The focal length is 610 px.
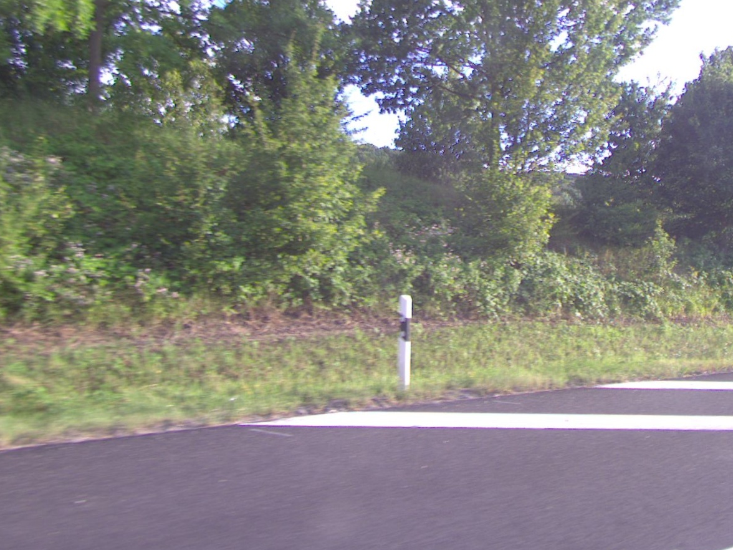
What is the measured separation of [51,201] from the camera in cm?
878

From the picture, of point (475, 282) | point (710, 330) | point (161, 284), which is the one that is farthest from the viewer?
point (710, 330)

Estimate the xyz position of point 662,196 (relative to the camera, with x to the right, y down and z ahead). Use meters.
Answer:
(8.58, -2.18, 17.16)

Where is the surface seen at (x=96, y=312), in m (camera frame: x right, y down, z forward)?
(-3.52, 0.47, 8.33)

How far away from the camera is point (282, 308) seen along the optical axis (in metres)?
9.62

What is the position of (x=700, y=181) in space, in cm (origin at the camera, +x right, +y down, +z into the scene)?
(894, -240, 1575)

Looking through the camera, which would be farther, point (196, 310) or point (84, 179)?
point (84, 179)

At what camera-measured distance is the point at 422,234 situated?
1124cm

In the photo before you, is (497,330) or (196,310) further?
(497,330)

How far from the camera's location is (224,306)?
30.0ft

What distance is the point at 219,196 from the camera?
378 inches

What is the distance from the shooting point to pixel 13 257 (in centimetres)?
812

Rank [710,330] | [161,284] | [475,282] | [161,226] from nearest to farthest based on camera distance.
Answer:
[161,284] → [161,226] → [475,282] → [710,330]

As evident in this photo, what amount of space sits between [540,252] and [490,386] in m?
6.51

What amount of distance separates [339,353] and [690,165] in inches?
468

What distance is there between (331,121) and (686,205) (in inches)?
470

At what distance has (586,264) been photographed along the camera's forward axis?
1295 cm

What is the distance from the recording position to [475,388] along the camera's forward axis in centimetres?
687

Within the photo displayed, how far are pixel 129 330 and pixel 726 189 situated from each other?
14.9m

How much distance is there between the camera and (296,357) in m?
8.53

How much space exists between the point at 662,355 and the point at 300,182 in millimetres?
6283

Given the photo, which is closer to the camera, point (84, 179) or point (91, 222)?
point (91, 222)

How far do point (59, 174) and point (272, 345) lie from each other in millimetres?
4596
